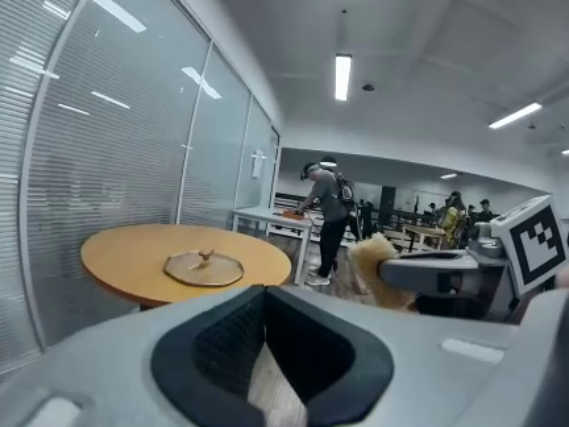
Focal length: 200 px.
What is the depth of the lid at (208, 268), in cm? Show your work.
True size: about 30.5 cm
Opposite edges: (163, 268), (243, 268)
Apparent size = 243 - 163 = 80 px
Distance = focal length * true size / apparent size = 200 * 30.5 / 80 = 76.2 cm
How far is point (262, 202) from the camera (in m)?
3.954
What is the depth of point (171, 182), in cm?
150.4
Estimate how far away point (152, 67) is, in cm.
111.6
